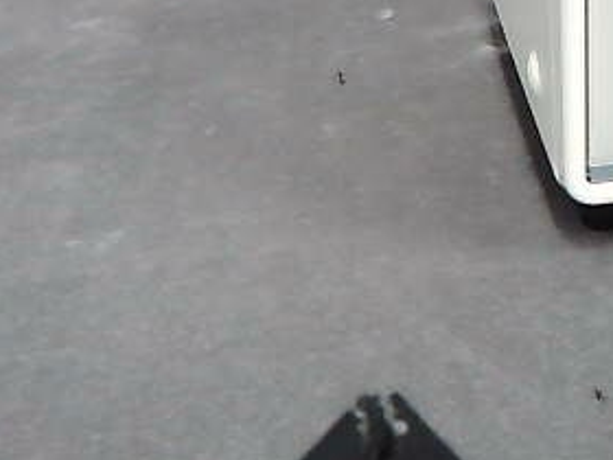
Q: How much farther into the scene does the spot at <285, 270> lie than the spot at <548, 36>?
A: Approximately 5.1 centimeters.
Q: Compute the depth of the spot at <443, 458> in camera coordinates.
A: Approximately 10.8 centimeters.
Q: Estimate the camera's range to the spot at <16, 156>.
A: Approximately 48.4 centimeters.
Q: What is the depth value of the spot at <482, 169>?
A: Approximately 40.5 centimeters.
